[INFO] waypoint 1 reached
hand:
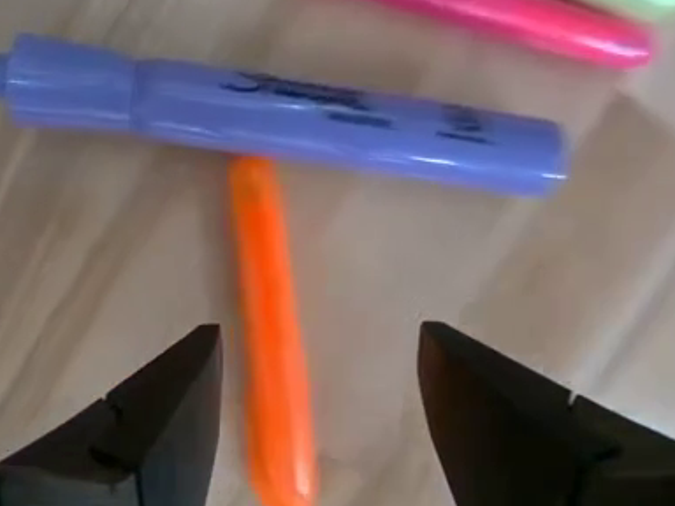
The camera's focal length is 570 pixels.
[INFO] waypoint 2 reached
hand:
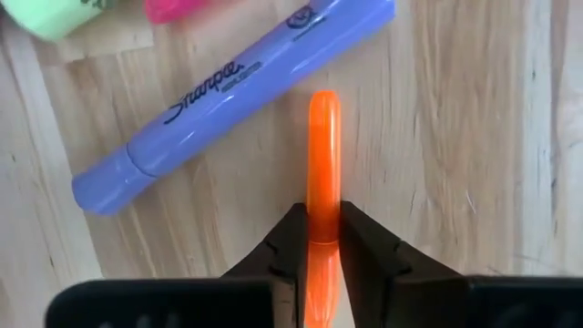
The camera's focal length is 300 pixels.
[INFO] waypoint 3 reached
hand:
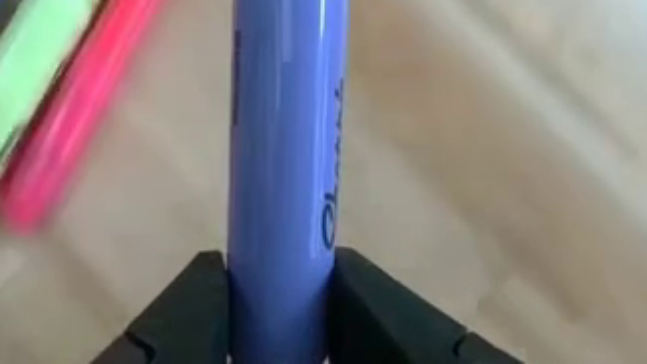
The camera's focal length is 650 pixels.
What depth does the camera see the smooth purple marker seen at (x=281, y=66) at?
Approximately 8.9 cm.
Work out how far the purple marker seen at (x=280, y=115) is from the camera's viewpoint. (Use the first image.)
Approximately 11.4 cm.
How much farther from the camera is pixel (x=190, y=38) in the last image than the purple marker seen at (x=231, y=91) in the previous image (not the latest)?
7.8 cm.
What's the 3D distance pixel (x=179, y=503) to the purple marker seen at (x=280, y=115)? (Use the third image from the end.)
Approximately 7.3 cm.
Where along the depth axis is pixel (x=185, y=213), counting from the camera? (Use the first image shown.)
Approximately 12.6 cm.
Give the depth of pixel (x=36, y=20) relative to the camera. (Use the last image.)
Approximately 14.6 cm.
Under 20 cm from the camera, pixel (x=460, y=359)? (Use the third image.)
Yep.
